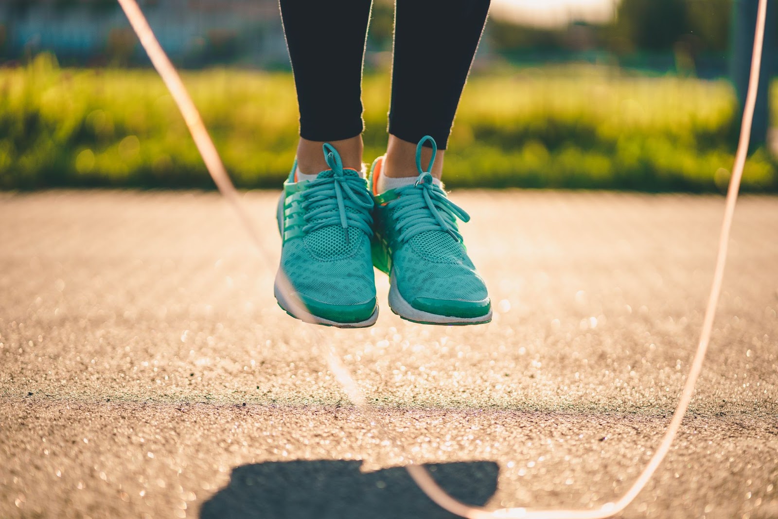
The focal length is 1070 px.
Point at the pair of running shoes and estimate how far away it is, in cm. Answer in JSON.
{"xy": [377, 238], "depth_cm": 107.2}
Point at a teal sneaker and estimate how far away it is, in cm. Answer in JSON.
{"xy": [426, 252], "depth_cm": 100.1}
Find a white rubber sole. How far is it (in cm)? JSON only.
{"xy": [426, 316], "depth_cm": 95.8}
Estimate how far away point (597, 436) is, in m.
0.857
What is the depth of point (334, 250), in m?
0.999
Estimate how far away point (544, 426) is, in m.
0.874
